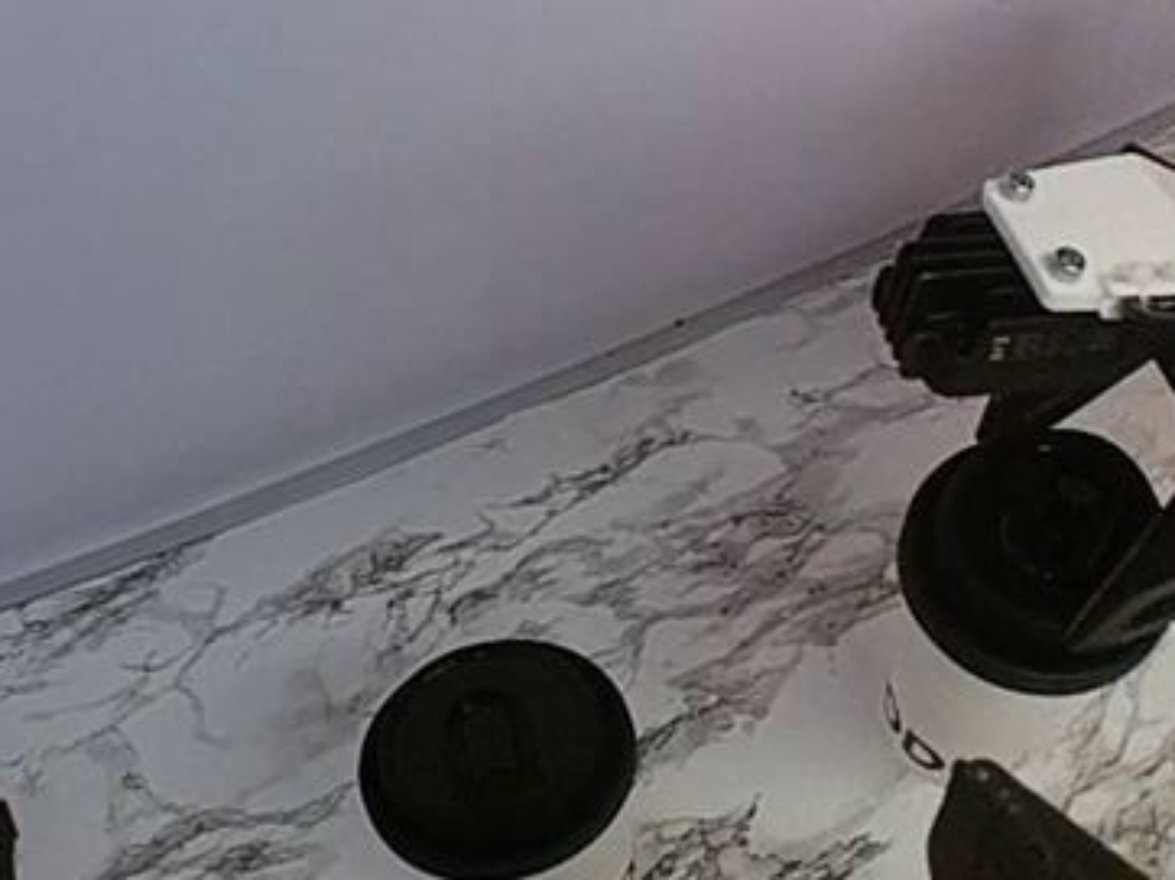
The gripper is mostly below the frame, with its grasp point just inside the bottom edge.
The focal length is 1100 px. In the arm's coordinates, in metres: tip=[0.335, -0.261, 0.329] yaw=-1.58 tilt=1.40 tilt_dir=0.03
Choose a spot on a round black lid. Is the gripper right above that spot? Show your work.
Round black lid: at (498, 761)
Going straight down, the gripper lands: below the picture
Offset right in the picture ≈ -0.038 m
Offset up in the picture ≈ 0.128 m
Picture right, in the arm's axes = (cos(yaw), sin(yaw)) = (cos(-1.58), sin(-1.58)) = (-0.009, -1.000)
Picture up, in the arm's axes = (-sin(yaw), cos(yaw)) = (1.000, -0.009)
Move = offset right × picture right + offset up × picture up = -0.038 × (-0.009, -1.000) + 0.128 × (1.000, -0.009) = (0.128, 0.037) m
New position = tip + move = (0.335, -0.261) + (0.128, 0.037) = (0.463, -0.224) m
Length of the move = √(0.128² + 0.037²) = 0.133 m
Lined up (within 0.02 m)? 0.133 ≥ 0.02, so no
